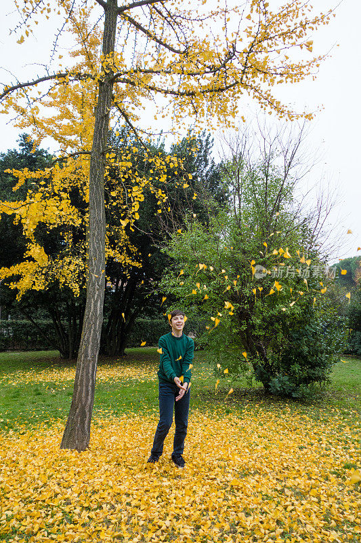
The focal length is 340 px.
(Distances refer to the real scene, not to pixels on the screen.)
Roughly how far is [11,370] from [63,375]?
2.54m

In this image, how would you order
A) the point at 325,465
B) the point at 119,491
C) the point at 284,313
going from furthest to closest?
the point at 284,313 → the point at 325,465 → the point at 119,491

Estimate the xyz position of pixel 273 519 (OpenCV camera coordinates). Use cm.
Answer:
(73, 193, 266)

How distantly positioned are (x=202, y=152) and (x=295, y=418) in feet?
35.1

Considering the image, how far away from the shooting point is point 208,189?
11.6 meters

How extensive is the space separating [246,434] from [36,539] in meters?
3.21

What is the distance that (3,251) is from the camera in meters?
12.6

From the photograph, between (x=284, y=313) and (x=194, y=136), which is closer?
(x=194, y=136)

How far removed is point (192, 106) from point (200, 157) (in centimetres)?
906

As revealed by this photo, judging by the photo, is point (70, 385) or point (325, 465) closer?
point (325, 465)

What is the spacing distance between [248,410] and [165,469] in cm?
323

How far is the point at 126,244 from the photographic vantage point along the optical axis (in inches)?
487

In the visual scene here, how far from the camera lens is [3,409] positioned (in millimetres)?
6621

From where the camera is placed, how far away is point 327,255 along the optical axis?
23.4ft

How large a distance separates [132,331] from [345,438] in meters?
16.3

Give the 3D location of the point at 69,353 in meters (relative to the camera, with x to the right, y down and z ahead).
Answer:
(-4.78, 3.51, 14.64)

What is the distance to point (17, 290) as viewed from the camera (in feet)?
40.8

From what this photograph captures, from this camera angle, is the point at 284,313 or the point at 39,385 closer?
the point at 284,313

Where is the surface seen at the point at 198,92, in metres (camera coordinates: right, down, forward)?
(0.23, -2.29, 4.38)

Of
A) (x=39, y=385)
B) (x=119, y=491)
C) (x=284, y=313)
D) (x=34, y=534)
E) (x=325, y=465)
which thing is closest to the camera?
(x=34, y=534)

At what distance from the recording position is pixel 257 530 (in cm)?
252

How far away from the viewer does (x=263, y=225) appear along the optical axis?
672 cm

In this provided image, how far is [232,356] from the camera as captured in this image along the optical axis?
7.08 m
